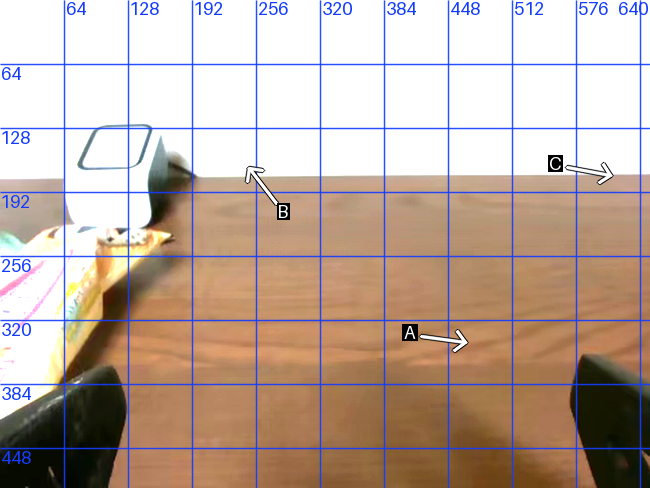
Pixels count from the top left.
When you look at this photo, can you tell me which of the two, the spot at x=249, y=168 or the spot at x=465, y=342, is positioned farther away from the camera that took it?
Of the two, the spot at x=249, y=168 and the spot at x=465, y=342, the farther is the spot at x=249, y=168.
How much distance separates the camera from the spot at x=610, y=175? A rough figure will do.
The picture puts the spot at x=610, y=175 at a depth of 58 cm.
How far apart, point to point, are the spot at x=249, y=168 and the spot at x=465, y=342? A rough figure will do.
Straight-line distance, the spot at x=249, y=168 to the spot at x=465, y=342: 39 cm.
